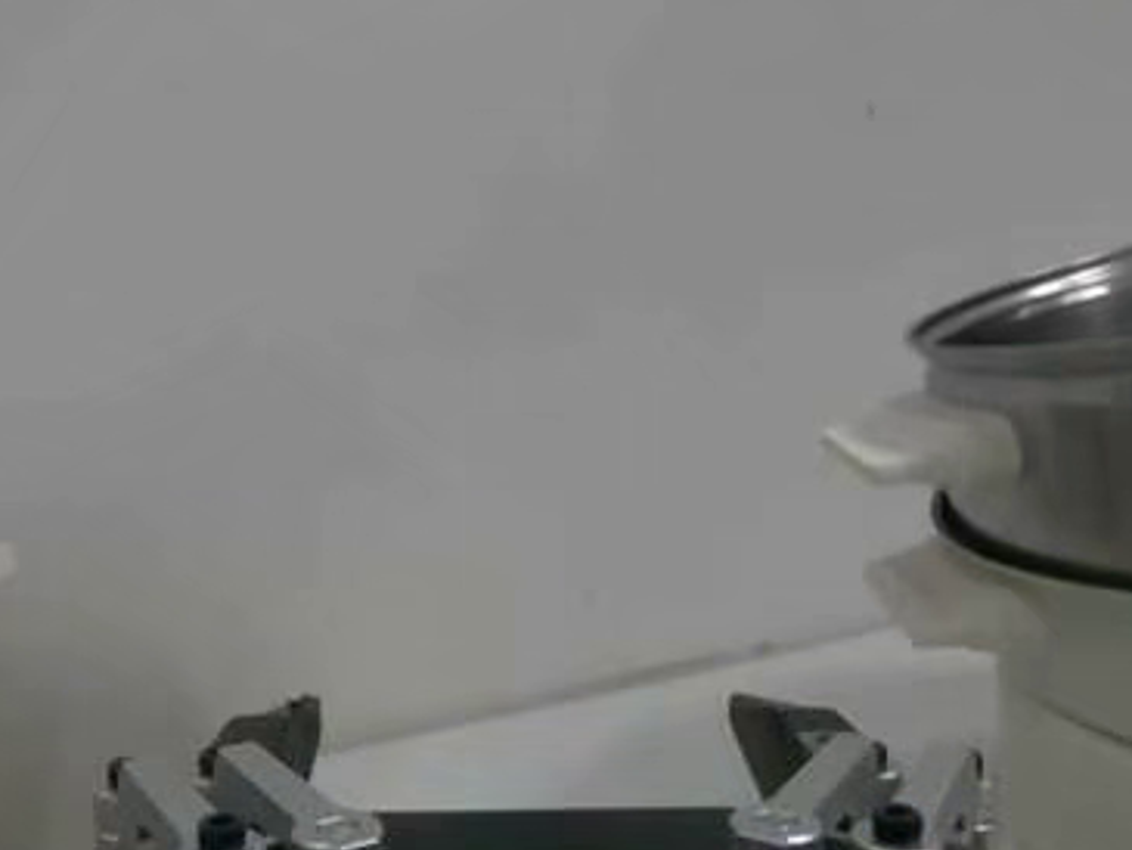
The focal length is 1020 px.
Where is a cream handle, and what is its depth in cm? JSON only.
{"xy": [931, 442], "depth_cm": 32.9}
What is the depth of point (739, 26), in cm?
61.7
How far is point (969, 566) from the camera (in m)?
0.350
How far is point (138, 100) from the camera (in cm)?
66.0
